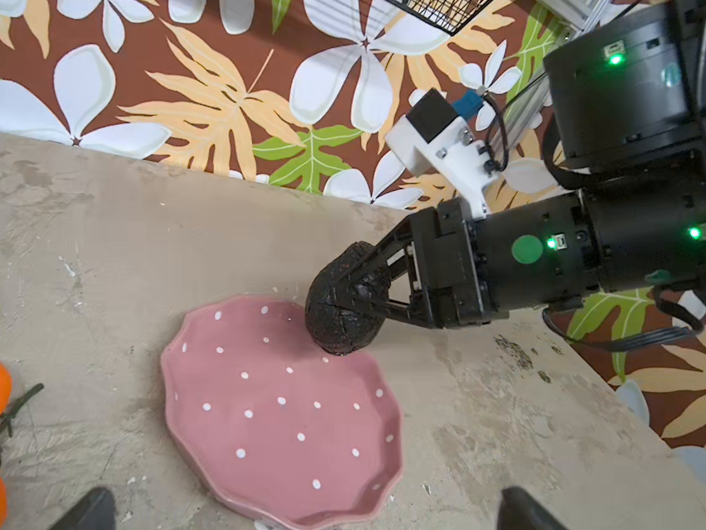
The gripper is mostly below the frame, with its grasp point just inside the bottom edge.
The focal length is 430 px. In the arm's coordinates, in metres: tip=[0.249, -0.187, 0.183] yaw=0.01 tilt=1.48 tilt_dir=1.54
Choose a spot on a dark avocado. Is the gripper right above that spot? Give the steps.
Dark avocado: pixel (340, 318)
Where the gripper would land: below the picture
Offset right in the picture ≈ 0.062 m
Offset up in the picture ≈ 0.187 m
Picture right, in the arm's axes = (cos(yaw), sin(yaw)) = (cos(0.01), sin(0.01)) = (1.000, 0.010)
Picture up, in the arm's axes = (-sin(yaw), cos(yaw)) = (-0.010, 1.000)
Move = offset right × picture right + offset up × picture up = 0.062 × (1.000, 0.010) + 0.187 × (-0.010, 1.000) = (0.060, 0.188) m
Goal = tip + move = (0.249, -0.187) + (0.060, 0.188) = (0.309, 0.001) m
Length of the move = √(0.060² + 0.188²) = 0.197 m
Lined up (within 0.02 m)? 0.197 ≥ 0.02, so no
